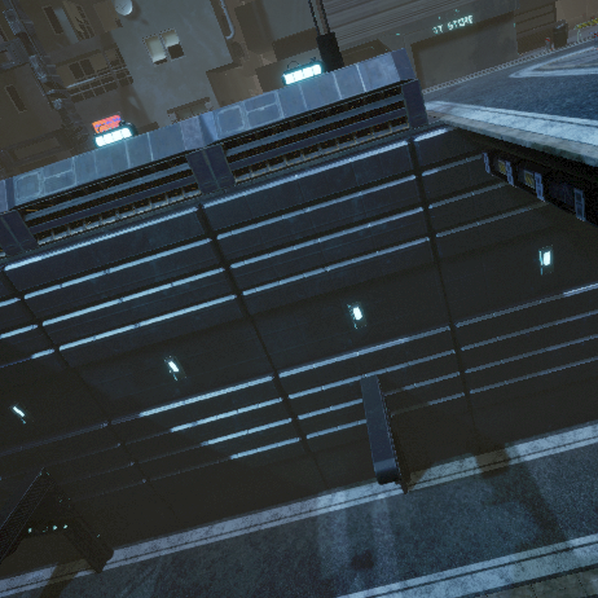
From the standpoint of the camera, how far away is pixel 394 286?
12.5 metres

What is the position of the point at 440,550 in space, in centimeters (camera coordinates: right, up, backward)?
(452, -784, -1340)

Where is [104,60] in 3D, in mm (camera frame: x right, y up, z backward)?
(-10104, 12578, -21736)

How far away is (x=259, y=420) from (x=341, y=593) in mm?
5722

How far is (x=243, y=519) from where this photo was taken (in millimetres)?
17167

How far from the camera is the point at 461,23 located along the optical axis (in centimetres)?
1793

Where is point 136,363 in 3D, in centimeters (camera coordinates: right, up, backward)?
(-513, -198, -1416)

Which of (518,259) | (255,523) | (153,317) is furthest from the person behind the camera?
(255,523)

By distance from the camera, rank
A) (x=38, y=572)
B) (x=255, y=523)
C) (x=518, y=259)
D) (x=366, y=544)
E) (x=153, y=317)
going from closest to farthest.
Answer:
(x=518, y=259)
(x=153, y=317)
(x=366, y=544)
(x=255, y=523)
(x=38, y=572)

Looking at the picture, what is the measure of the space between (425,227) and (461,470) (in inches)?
374

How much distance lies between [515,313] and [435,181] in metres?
5.18

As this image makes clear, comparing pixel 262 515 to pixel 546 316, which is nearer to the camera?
pixel 546 316

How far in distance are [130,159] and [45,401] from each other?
345 inches

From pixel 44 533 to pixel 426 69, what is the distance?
24570mm

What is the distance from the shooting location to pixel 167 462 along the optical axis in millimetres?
15912

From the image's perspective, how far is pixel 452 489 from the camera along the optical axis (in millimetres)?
14853

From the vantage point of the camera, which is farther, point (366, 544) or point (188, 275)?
point (366, 544)

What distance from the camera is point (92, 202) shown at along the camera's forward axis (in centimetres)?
1216

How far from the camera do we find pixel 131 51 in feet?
67.7

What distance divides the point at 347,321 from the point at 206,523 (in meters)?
10.6

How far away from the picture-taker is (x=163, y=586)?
16124 millimetres

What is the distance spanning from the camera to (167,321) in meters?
13.1

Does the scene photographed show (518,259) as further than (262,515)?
No
